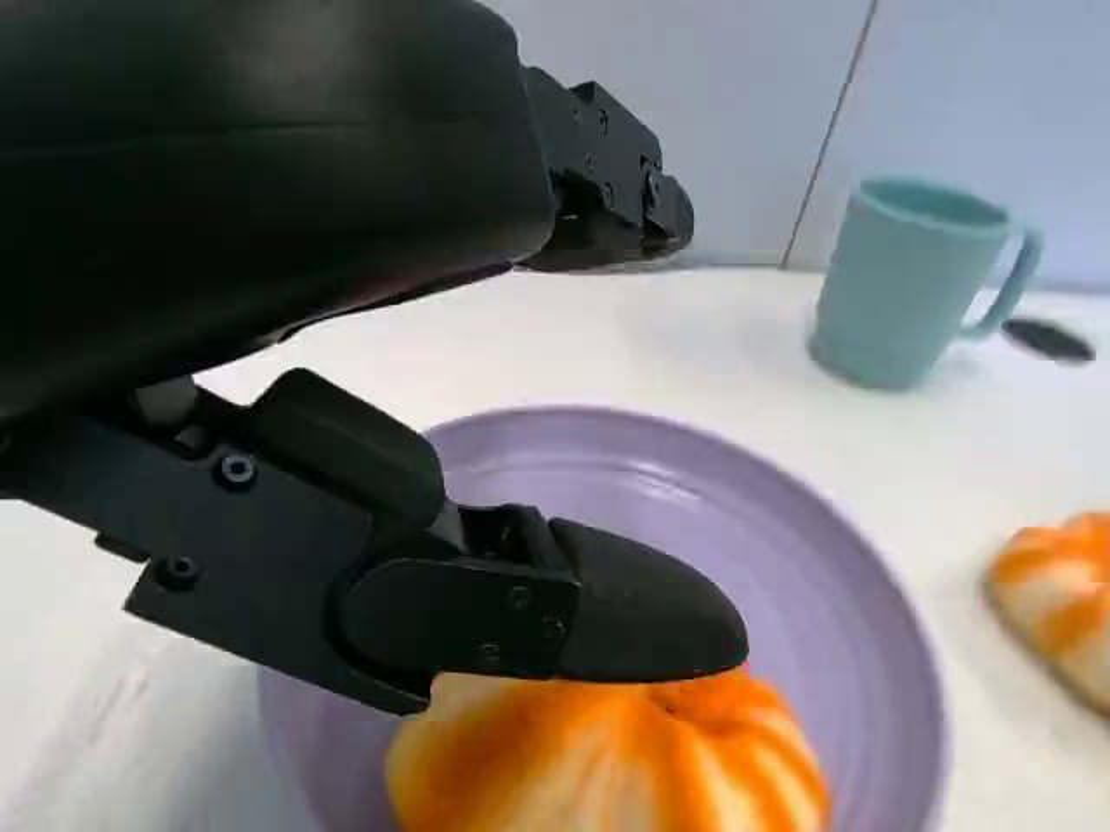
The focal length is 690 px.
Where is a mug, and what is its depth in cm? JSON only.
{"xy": [920, 243], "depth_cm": 30.8}
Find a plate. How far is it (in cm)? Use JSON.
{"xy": [838, 640], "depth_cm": 22.3}
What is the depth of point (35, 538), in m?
0.24
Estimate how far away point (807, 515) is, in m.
0.25
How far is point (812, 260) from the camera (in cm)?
48.1
